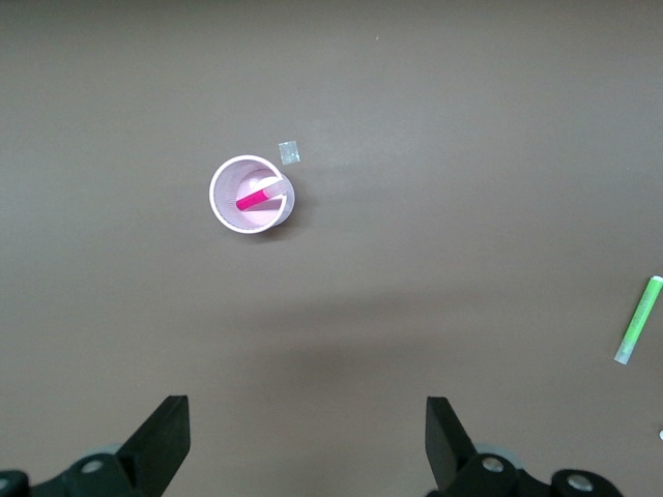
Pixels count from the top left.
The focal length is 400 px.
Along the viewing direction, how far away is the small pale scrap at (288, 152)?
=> 21.8 inches.
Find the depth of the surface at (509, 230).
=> 21.9 inches.
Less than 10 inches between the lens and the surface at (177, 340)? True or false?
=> False.
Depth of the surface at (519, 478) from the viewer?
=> 3.9 inches.
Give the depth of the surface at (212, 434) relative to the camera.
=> 23.5 inches.
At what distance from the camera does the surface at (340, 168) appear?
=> 21.8 inches.
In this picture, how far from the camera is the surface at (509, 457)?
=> 23.1 inches.
